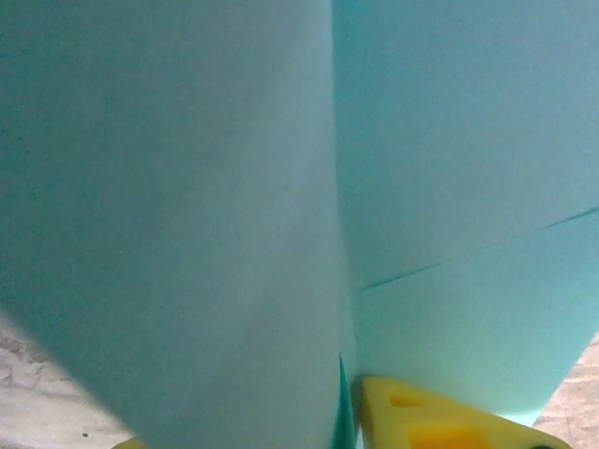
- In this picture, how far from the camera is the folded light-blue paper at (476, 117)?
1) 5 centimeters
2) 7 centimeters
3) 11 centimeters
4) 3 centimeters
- 2
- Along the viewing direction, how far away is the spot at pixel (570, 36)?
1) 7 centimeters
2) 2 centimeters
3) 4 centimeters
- 1
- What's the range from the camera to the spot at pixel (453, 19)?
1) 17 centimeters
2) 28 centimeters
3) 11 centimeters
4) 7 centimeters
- 4
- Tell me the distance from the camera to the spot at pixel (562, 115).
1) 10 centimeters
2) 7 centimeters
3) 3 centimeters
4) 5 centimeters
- 2
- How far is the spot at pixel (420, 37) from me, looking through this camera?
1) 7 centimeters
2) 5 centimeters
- 1
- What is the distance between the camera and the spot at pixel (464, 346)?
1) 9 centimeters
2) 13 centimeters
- 1
